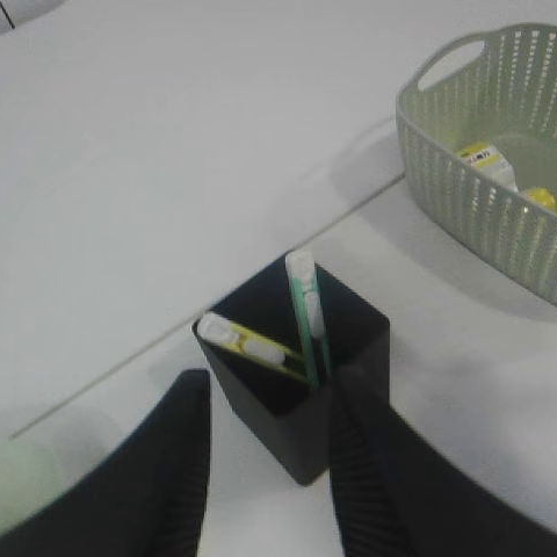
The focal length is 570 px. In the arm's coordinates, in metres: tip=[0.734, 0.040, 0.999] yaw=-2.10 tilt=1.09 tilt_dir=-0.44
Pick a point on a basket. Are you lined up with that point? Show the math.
Basket: at (542, 95)
Spot straight below the gripper: below the image
Gap right in the image ≈ 0.192 m
Gap up in the image ≈ 0.344 m
Image right, in the arm's axes = (cos(yaw), sin(yaw)) = (cos(-2.10), sin(-2.10)) = (-0.505, -0.863)
Image up, in the arm's axes = (-sin(yaw), cos(yaw)) = (0.863, -0.505)
Move = gap right × image right + gap up × image up = 0.192 × (-0.505, -0.863) + 0.344 × (0.863, -0.505) = (0.200, -0.339) m
New position = tip + move = (0.734, 0.040) + (0.200, -0.339) = (0.934, -0.299) m
Distance to move = √(0.200² + (-0.339)²) = 0.394 m
Lined up (within 0.02 m)? 0.394 ≥ 0.02, so no
